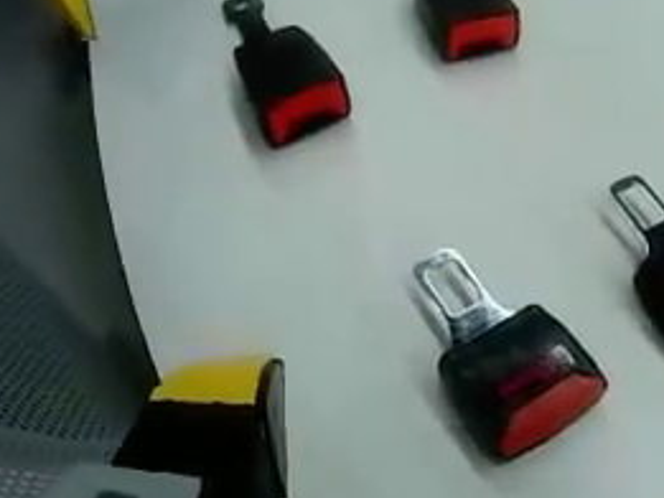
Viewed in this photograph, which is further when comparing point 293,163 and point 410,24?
point 410,24

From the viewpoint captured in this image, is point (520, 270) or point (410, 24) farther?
point (410, 24)

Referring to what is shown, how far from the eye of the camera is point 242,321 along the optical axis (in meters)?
0.240

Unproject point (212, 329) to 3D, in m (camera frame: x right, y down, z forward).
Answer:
(-0.055, 0.037, 0.240)

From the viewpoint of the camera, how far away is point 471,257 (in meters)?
0.240

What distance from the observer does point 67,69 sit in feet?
1.199

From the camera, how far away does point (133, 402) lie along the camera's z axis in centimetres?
23.1

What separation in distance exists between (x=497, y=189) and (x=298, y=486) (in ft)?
0.552

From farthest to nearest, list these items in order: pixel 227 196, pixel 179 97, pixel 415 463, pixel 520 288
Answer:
pixel 179 97
pixel 227 196
pixel 520 288
pixel 415 463

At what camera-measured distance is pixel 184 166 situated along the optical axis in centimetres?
29.5

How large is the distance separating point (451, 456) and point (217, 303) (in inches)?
4.74

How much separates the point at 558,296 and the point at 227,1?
30.0cm

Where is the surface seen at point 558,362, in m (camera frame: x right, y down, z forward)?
(0.078, 0.043, 0.180)

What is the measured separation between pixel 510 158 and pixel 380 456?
164 millimetres

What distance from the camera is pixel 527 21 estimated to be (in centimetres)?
32.8

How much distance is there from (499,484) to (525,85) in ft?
0.740

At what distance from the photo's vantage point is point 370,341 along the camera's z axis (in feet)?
0.744

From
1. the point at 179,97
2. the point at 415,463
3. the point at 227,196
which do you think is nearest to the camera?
the point at 415,463

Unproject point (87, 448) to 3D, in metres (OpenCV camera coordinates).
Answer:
(-0.106, 0.085, 0.199)

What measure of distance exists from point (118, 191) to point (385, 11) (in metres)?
0.216

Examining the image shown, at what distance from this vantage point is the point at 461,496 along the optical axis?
7.35 inches

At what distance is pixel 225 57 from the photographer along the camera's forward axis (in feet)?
1.126

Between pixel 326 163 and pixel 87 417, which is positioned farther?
pixel 326 163
